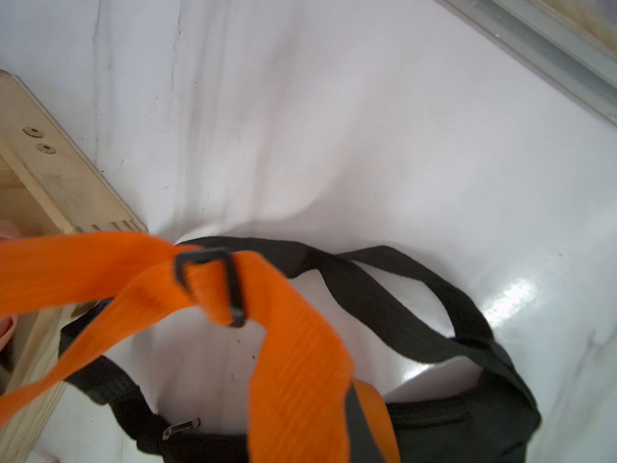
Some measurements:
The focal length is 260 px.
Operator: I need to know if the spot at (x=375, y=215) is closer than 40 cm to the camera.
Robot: yes
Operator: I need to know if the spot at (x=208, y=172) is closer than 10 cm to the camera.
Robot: no
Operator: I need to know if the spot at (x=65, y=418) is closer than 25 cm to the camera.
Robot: no
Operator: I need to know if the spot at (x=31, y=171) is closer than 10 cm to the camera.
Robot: no
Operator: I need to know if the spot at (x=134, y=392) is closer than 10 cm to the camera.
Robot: no
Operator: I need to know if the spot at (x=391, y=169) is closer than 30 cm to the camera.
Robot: yes
